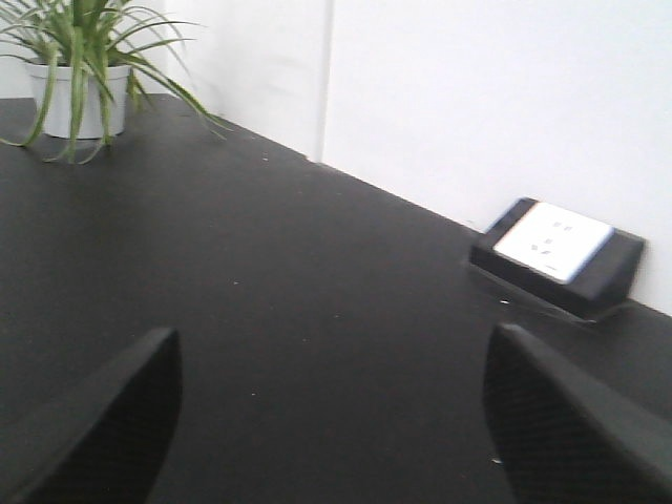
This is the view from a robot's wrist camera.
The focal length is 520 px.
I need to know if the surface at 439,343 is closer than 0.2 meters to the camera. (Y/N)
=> N.
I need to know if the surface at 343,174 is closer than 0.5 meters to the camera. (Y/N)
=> N.
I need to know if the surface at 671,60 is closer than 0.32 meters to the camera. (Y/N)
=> N.
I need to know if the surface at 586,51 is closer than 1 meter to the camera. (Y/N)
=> Y.
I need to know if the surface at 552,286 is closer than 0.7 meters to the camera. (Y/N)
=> Y.
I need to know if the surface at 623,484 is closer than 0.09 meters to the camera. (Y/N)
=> Y.
